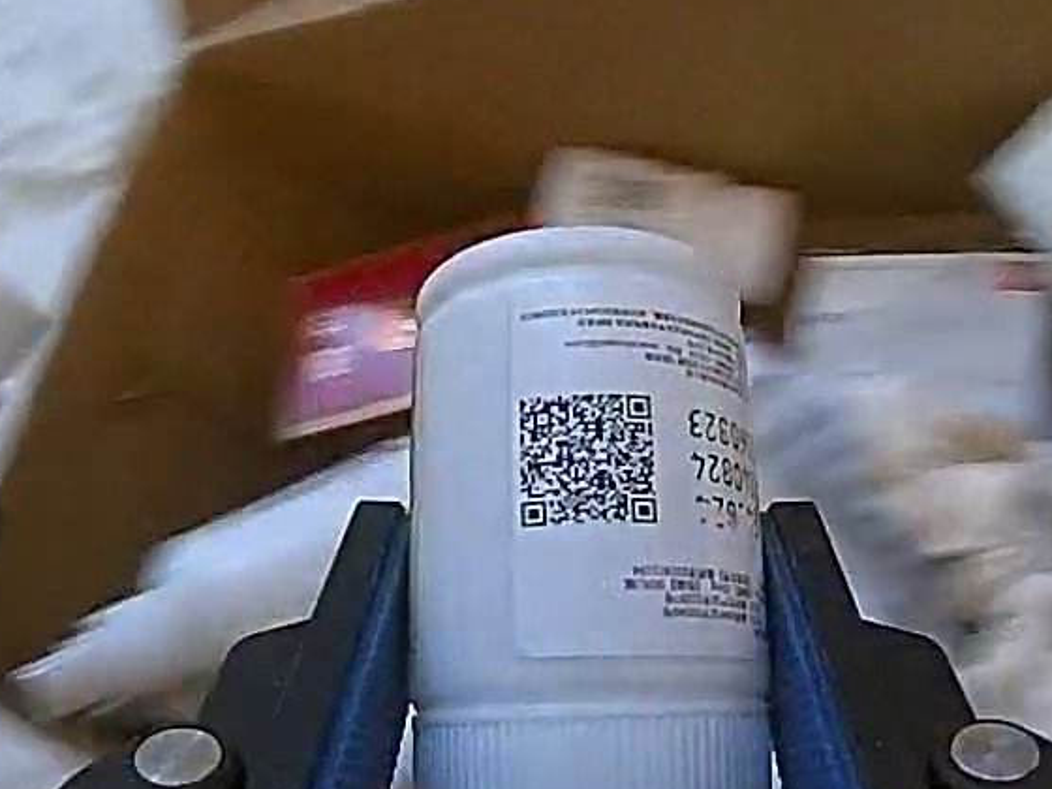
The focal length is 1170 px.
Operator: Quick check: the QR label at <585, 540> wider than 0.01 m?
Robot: Yes.
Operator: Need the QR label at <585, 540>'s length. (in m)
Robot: Approximately 0.034 m.
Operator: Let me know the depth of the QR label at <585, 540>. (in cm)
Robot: Approximately 10.5 cm.
